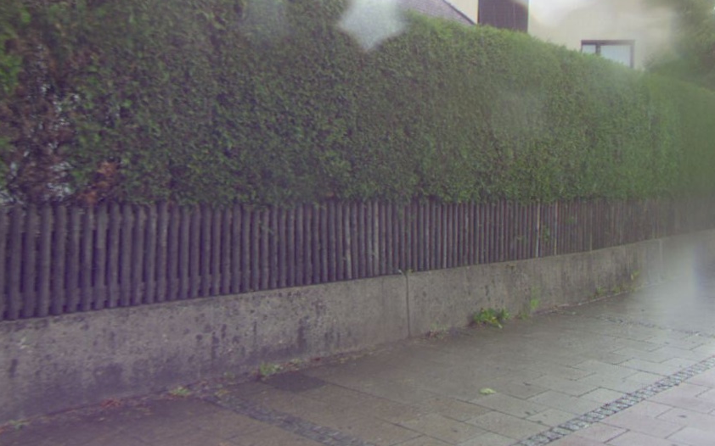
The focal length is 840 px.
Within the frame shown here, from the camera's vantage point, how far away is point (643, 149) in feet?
36.3

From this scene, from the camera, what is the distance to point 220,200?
17.3 feet

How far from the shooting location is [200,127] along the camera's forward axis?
16.6ft

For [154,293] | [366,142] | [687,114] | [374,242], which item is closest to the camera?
[154,293]

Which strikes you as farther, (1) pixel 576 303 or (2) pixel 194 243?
(1) pixel 576 303

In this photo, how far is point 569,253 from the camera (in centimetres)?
932

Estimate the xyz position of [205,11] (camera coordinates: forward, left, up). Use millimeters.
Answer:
(5091, 933, 1261)

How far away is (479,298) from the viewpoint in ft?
25.3

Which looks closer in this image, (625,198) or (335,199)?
(335,199)

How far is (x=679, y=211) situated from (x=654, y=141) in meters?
1.78

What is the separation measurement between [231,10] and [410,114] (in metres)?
1.96

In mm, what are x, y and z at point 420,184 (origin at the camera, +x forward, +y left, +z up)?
(7013, -488, 304)

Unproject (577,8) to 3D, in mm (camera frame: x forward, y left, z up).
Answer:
(32144, -7783, 7531)

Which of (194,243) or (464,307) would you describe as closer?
(194,243)

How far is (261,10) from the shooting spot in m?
5.47

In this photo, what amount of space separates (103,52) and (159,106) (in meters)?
0.48

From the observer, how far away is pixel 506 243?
27.0 feet

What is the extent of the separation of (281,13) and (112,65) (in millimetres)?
1498

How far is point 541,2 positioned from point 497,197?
2587 cm

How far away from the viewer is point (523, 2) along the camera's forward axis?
32257 millimetres

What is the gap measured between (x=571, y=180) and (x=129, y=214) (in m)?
5.68

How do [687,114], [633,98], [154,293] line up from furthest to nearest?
[687,114] > [633,98] > [154,293]

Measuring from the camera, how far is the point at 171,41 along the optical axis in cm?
488
